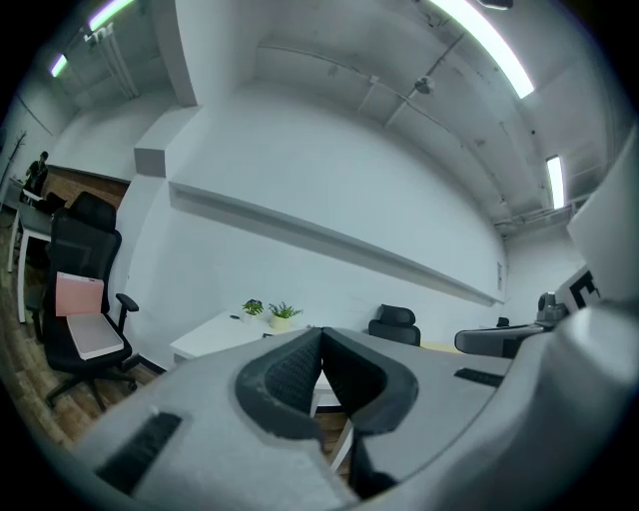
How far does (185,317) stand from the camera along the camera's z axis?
0.805 metres

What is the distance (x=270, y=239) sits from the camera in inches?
41.63

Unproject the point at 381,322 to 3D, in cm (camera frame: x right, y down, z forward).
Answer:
(48.7, 53.9, 107.0)

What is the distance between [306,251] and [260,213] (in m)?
0.440

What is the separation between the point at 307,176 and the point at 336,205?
1.021ft

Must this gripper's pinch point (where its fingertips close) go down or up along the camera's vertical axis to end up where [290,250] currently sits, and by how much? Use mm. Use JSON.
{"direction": "up", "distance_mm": 85}

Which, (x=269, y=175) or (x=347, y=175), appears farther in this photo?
(x=347, y=175)

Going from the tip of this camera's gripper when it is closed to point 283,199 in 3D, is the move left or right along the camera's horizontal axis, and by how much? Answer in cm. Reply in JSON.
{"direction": "left", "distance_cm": 25.3}

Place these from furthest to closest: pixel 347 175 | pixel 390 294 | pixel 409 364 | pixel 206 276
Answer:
pixel 390 294, pixel 347 175, pixel 206 276, pixel 409 364

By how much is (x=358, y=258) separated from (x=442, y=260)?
976 mm

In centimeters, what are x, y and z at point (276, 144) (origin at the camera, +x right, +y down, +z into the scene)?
(-34.5, -87.4, 101.1)

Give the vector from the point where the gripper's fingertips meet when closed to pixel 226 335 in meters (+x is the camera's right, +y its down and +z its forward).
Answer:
(-0.424, 0.310, 0.448)

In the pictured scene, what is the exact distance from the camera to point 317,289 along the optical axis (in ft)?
3.594

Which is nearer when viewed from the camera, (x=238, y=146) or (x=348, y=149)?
(x=238, y=146)

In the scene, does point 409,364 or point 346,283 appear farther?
point 346,283

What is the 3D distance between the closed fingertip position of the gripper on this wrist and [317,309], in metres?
1.027

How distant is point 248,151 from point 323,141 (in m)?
0.650

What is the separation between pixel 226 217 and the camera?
990mm

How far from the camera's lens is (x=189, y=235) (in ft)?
2.937

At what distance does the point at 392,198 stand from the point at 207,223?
1549mm

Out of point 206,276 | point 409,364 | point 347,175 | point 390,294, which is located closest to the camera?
point 409,364

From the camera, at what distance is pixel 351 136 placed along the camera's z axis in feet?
4.108

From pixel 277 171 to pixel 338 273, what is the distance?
89.8cm

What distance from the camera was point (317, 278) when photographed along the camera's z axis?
1.107 m

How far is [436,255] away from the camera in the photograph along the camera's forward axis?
1.310 m

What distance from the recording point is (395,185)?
4.241 ft

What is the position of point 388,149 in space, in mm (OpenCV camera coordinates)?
(762, -1162, 1376)
